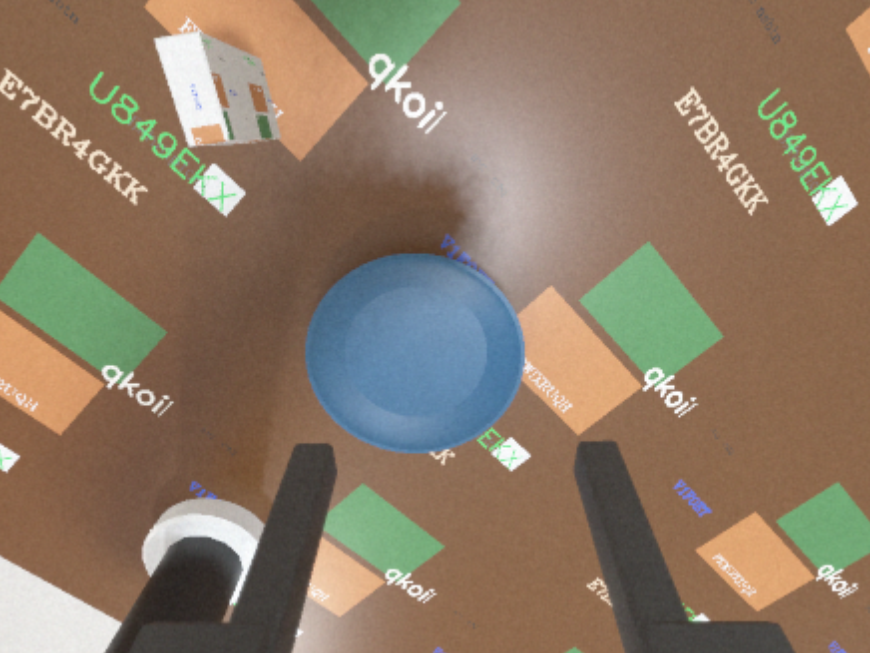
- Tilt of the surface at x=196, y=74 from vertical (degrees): 89 deg
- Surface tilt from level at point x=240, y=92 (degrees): 90 deg
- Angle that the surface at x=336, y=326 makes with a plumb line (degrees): 66 deg
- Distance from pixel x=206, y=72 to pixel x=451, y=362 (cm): 20.3cm
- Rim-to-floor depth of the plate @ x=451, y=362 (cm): 1.0cm
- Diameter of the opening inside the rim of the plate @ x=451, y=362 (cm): 13.3cm
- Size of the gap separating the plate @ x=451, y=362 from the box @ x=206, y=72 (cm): 7.9cm
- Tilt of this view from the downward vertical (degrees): 21 deg
